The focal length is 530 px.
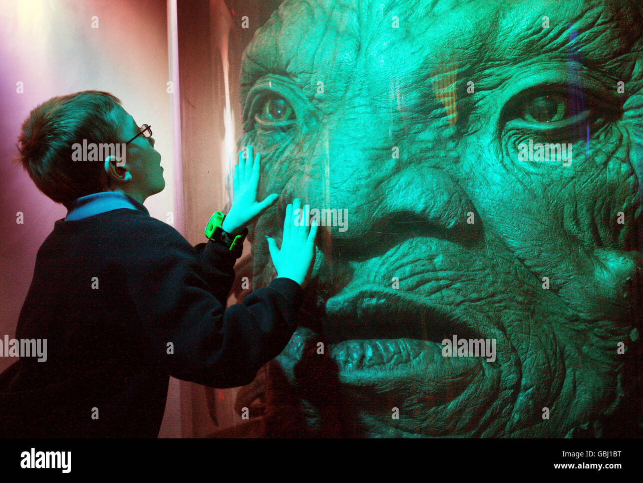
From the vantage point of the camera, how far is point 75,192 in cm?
128

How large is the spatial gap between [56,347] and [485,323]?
1011 millimetres

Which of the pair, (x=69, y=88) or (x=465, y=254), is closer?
(x=465, y=254)

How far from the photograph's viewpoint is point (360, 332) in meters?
1.25

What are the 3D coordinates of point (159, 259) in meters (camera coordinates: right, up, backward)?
(-0.35, -0.04, -1.14)

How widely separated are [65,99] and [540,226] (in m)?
1.19

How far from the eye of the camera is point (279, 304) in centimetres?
117

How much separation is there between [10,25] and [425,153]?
4.15 ft

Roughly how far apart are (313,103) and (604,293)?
837 millimetres

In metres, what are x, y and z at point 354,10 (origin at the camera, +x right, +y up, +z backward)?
(0.08, 0.56, -1.29)

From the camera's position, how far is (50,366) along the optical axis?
48.9 inches

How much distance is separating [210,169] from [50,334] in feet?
1.80

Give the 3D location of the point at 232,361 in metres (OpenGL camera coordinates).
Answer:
(-0.19, -0.26, -1.14)

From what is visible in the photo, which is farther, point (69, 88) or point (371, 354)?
point (69, 88)

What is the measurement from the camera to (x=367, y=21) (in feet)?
4.20

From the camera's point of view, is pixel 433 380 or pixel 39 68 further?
pixel 39 68

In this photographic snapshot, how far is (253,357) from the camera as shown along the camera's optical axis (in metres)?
1.16

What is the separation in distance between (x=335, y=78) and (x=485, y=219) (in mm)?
500

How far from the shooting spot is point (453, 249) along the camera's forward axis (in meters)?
1.26

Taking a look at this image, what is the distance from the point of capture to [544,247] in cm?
126

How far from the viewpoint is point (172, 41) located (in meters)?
1.48
